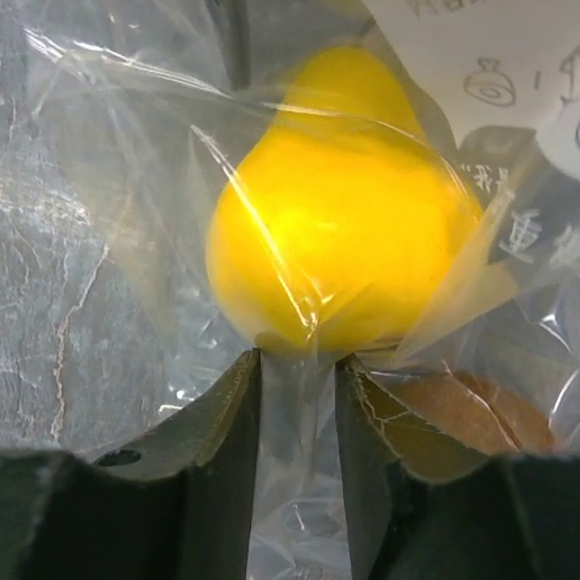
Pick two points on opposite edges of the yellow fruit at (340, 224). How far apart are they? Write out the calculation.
Physical size ≈ 8.1 cm
Endpoints: (266, 349), (412, 107)
Apparent size = sqrt((412 - 266)^2 + (349 - 107)^2) = 283 px
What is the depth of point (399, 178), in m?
0.133
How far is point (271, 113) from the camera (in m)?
0.162
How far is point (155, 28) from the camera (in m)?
0.159
